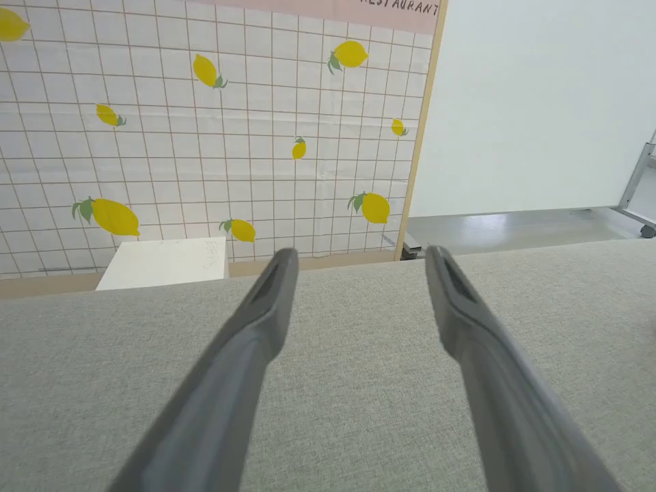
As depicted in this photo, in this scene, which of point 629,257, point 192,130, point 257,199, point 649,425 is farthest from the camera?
point 257,199

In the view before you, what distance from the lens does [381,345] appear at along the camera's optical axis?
0.25m

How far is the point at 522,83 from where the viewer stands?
973 mm

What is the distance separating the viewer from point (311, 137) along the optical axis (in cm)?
74.2

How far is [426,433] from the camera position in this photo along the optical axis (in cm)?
18.9

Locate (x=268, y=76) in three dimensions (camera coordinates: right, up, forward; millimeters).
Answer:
(-120, 342, 663)

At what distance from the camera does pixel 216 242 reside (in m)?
0.80

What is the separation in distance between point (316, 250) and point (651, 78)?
54.49 inches

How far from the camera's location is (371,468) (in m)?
0.17

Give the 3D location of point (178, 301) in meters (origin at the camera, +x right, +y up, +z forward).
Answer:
(-0.128, -0.047, 0.293)

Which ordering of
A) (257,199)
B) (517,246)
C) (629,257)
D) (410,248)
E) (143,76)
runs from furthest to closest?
(517,246) → (410,248) → (257,199) → (143,76) → (629,257)

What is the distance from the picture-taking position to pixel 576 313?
0.954 feet

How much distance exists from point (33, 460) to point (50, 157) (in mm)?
673

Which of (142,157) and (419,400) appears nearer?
(419,400)

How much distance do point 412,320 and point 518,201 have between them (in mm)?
1172

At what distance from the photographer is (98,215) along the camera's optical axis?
0.73 meters

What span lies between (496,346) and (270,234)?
2.609ft

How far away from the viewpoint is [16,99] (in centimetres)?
58.5

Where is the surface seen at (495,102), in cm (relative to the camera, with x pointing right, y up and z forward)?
(52.0, 45.0, 98.4)

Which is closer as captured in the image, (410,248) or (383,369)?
(383,369)

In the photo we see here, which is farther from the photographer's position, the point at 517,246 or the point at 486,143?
the point at 517,246

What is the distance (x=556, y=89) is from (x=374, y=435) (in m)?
1.26

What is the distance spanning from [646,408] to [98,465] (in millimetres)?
328
